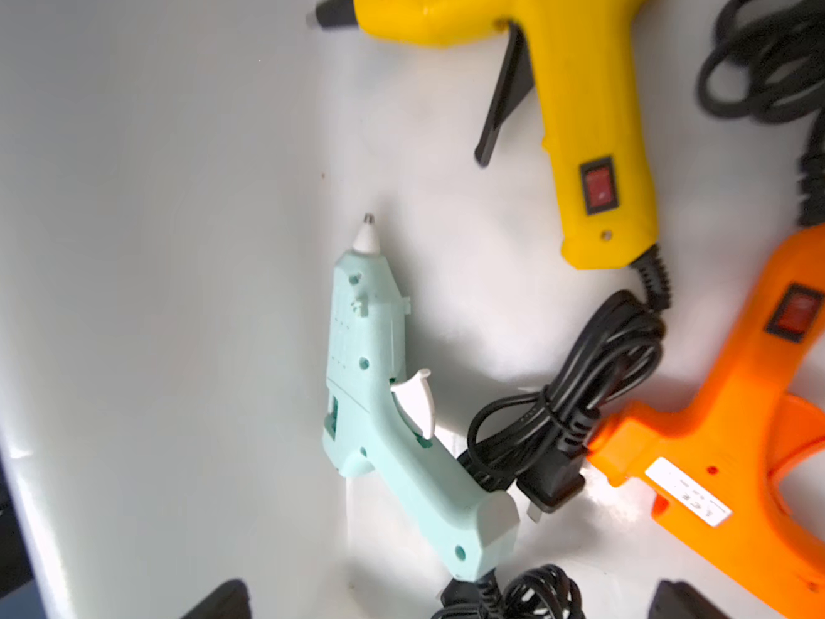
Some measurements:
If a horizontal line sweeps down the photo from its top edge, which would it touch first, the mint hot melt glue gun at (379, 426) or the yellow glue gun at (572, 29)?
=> the yellow glue gun
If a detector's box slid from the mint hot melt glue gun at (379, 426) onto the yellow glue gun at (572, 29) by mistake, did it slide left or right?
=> right
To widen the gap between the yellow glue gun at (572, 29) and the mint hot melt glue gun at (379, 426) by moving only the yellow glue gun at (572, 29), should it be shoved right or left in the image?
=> right
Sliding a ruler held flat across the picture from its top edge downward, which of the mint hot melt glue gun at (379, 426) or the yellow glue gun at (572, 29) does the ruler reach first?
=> the yellow glue gun
